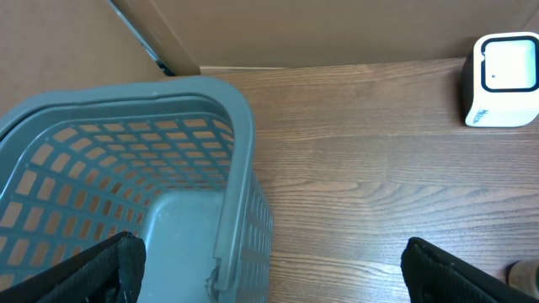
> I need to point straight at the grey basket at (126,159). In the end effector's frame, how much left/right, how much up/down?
Left by 20.7 cm; down by 11.0 cm
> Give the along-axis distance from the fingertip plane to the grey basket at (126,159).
27.7 cm
